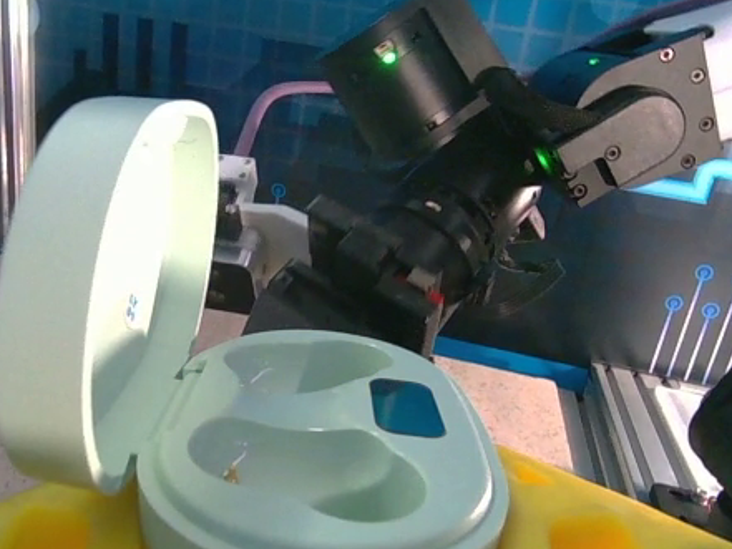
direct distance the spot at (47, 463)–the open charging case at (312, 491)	0.028 m.
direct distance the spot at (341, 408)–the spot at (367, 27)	0.219 m.
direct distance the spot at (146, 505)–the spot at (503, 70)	0.257 m.
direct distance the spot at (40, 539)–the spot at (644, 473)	0.588 m.
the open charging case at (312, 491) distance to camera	0.073 m.
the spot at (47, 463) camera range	0.062 m.
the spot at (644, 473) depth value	0.572 m.
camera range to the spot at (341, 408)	0.080 m.
